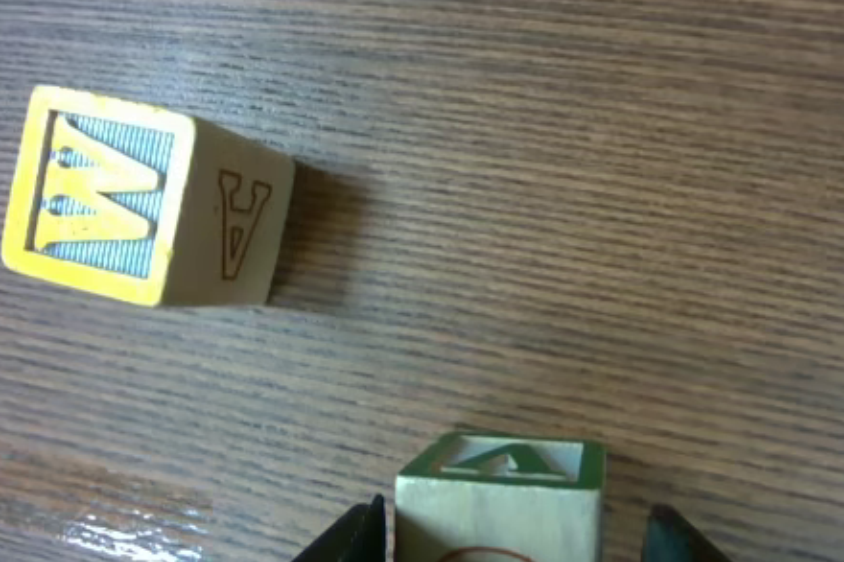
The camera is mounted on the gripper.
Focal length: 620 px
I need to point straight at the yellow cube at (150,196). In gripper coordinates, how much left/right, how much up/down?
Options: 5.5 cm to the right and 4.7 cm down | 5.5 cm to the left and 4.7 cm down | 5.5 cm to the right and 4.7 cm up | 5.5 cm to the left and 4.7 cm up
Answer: 5.5 cm to the left and 4.7 cm up
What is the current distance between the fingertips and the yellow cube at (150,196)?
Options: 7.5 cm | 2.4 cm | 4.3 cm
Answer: 7.5 cm
